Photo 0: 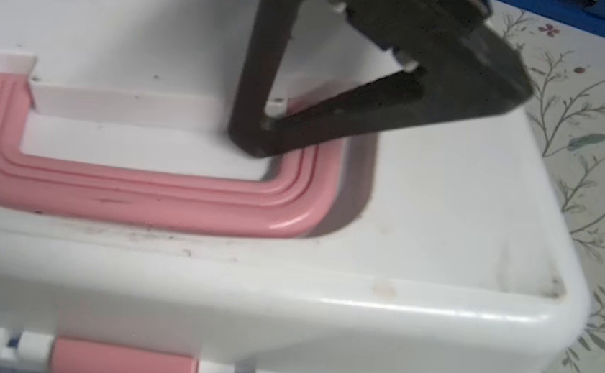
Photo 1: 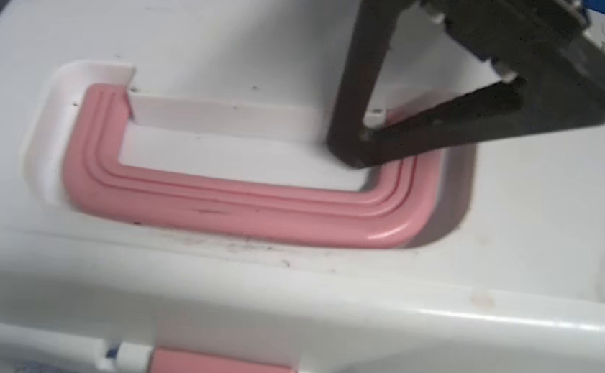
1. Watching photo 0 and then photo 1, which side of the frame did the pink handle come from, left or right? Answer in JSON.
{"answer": "left"}
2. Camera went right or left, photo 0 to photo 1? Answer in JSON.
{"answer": "left"}
